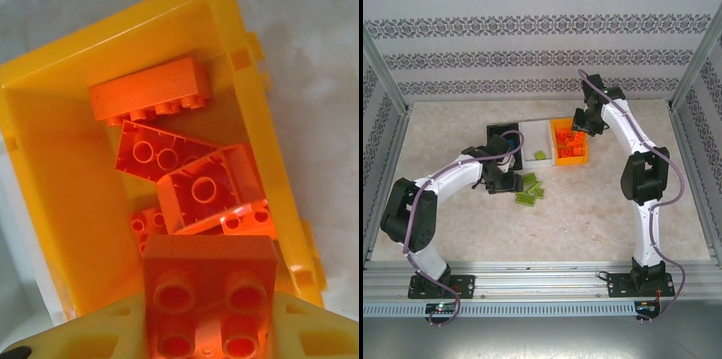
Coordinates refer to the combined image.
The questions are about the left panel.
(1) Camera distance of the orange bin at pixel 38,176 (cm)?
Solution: 16.2 centimetres
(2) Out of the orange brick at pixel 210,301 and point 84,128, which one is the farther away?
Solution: point 84,128
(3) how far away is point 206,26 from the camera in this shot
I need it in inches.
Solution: 5.8 inches
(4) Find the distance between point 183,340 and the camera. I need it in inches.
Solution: 3.1 inches
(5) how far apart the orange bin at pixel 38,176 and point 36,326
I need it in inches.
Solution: 6.9 inches
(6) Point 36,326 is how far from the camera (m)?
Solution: 0.275 metres
